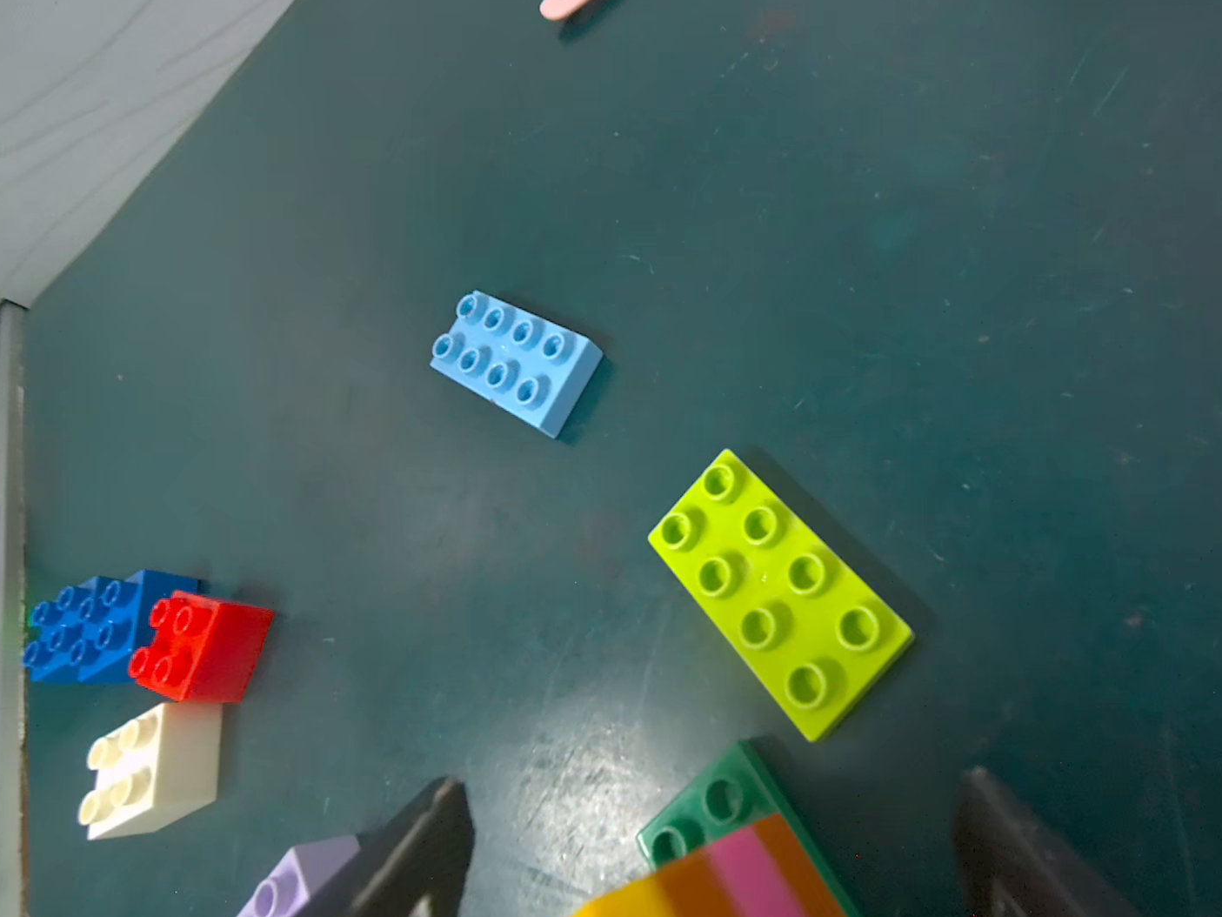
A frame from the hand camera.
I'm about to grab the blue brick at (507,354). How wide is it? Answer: 31 mm.
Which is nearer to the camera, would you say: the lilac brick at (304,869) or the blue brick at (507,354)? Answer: The lilac brick.
